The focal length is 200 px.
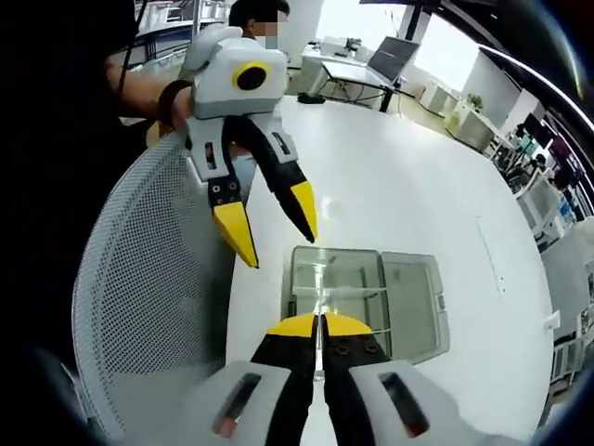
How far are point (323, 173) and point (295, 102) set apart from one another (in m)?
0.376

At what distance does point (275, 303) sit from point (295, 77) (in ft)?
12.650

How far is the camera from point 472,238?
1.215 feet

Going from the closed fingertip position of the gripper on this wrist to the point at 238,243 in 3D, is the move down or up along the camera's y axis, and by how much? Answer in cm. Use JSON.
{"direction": "up", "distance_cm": 4.3}

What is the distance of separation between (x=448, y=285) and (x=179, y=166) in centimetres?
47.7

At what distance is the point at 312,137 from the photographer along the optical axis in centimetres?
46.0

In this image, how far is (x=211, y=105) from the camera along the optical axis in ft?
0.368

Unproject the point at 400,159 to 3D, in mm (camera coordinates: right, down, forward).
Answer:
(241, -181, 479)

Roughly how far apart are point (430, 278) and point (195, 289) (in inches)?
13.75

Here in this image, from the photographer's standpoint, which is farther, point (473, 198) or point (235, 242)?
point (473, 198)

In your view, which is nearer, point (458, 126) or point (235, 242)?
point (235, 242)

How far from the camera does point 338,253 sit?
252mm

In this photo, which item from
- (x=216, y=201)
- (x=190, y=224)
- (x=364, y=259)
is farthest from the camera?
(x=364, y=259)

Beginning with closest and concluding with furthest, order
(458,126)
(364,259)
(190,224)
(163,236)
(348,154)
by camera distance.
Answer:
(163,236)
(190,224)
(364,259)
(348,154)
(458,126)

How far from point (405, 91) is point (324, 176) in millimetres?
4833

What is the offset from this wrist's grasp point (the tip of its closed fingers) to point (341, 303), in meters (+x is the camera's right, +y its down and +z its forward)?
(0.028, 0.052, 0.124)

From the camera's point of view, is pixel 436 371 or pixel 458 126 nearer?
pixel 436 371

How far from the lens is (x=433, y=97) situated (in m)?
2.953

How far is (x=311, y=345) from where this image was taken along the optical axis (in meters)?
0.074

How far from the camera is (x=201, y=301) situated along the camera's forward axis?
0.219 m

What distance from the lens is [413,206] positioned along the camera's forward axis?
1.258 feet

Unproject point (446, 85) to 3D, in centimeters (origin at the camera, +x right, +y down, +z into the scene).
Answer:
(315.0, -328.7, 286.3)

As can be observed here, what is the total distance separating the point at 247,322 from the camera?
0.717 ft

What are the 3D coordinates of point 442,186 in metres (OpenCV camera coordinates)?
(0.364, -0.109, 0.456)

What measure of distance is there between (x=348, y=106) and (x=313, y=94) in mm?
142

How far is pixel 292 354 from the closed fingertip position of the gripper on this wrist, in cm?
6.6

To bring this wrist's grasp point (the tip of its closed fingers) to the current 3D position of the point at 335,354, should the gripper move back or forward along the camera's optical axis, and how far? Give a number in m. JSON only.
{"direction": "back", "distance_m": 0.062}
